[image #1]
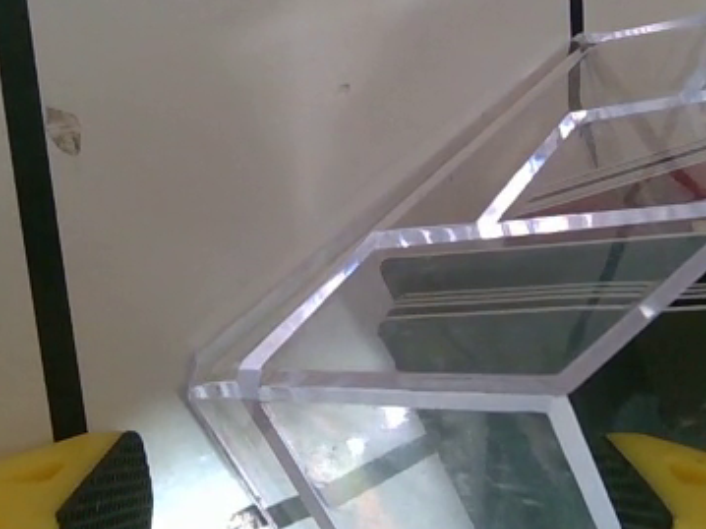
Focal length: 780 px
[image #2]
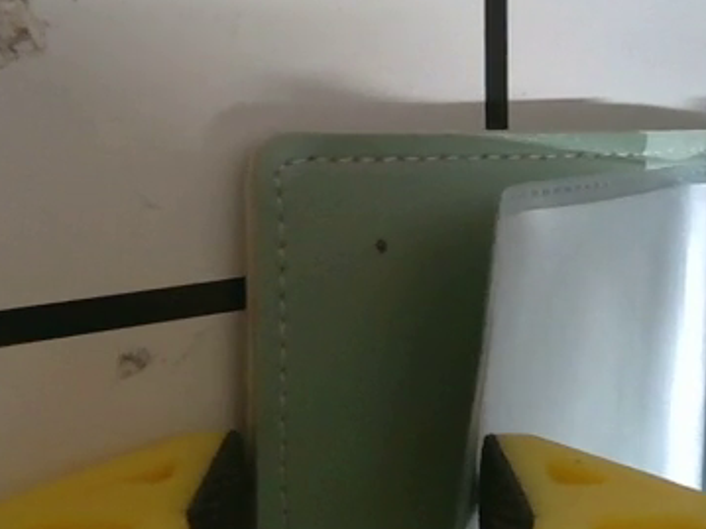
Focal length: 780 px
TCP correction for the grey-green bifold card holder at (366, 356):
0 mm right and 10 mm up
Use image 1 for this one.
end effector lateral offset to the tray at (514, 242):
19 mm right
